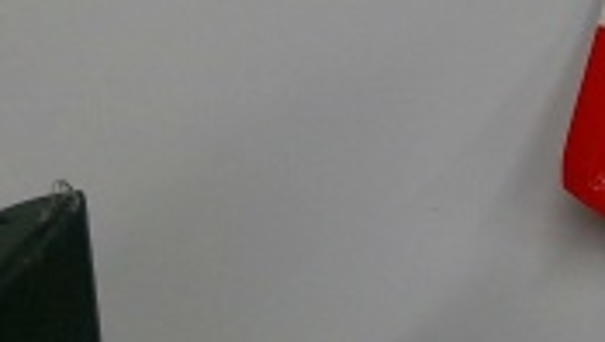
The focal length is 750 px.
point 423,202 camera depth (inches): 7.1
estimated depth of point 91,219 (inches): 7.6
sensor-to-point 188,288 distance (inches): 6.9
